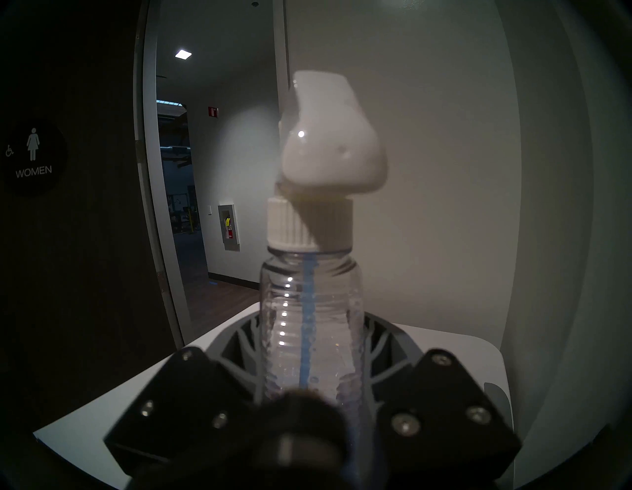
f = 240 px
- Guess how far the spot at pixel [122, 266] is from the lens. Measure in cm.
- I'd estimate 96.9 centimetres.
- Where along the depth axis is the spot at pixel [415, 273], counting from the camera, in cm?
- The camera is 45.5 centimetres from the spot at pixel [415, 273].
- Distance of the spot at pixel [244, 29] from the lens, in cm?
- 172.9 centimetres, roughly.
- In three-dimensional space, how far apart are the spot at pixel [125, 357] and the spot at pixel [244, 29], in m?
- Around 2.497 metres.
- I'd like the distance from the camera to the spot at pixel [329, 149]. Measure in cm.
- Its depth is about 7.6 centimetres.
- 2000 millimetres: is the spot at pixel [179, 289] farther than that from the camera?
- Nope
